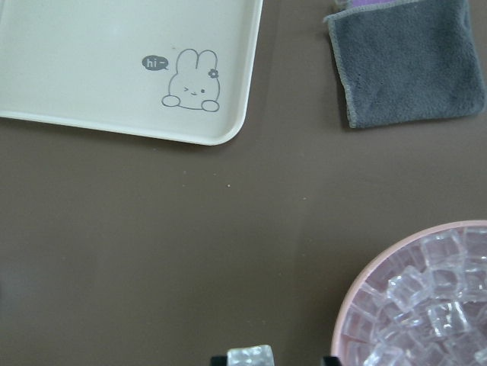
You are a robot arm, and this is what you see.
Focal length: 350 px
To pick up the ice located at [408, 289], how wide is it across? No need to be exact.
1 in
What's the distance from my viewpoint to the ice located at [408, 289]? No need to be exact.
10 in
